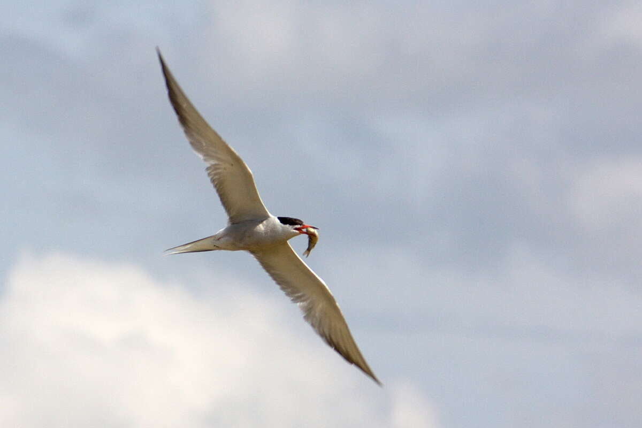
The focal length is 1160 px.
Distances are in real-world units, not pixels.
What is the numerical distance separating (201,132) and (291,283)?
3921mm

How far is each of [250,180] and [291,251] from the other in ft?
6.69

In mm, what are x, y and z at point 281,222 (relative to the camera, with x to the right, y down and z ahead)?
(-703, 146, 20391)

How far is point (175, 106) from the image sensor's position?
1873 cm

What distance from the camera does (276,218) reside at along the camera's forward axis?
2044 cm

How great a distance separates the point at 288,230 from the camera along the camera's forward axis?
20266 millimetres

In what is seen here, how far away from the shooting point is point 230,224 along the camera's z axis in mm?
20422

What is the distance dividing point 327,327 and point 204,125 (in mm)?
4880

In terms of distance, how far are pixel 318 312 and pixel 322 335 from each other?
43 cm

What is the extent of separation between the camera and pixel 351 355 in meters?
21.4

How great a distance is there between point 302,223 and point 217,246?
1.55 meters

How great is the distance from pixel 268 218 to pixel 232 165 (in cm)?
145

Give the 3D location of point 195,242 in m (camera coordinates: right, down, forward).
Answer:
(-2.17, 0.50, 19.98)

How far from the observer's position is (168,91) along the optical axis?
18547 millimetres

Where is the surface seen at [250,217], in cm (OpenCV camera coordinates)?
(-124, 6, 2036)

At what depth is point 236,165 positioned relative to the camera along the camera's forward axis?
19.3 metres

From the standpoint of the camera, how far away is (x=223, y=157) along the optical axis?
759 inches

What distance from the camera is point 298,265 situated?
21.2 m
